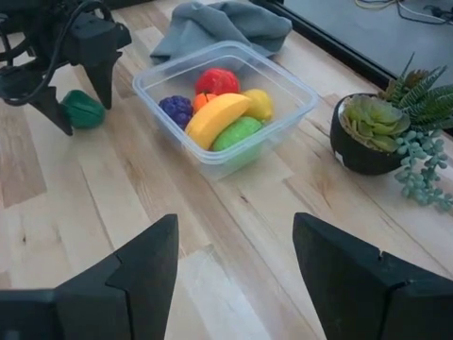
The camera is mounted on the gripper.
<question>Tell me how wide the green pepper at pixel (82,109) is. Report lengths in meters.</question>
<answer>0.054 meters</answer>
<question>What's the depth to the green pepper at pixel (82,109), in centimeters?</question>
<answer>38.5 centimeters</answer>
